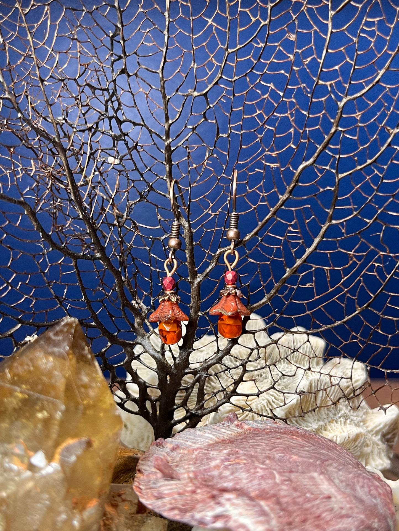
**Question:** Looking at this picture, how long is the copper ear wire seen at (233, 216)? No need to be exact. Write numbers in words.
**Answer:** nineteen millimetres

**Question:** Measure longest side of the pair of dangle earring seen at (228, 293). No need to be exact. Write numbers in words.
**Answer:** thirty-eight millimetres

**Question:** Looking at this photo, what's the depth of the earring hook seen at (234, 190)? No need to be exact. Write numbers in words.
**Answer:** one hundred twenty-one millimetres

